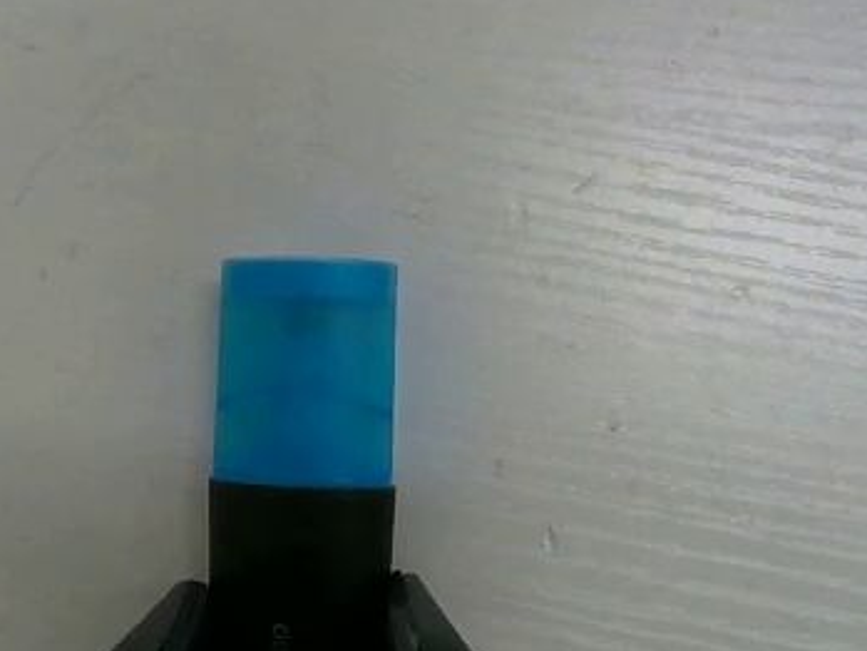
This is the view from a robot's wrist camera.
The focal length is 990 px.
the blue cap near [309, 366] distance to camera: 132 millimetres
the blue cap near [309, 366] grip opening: 25 millimetres
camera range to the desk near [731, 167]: 144 millimetres
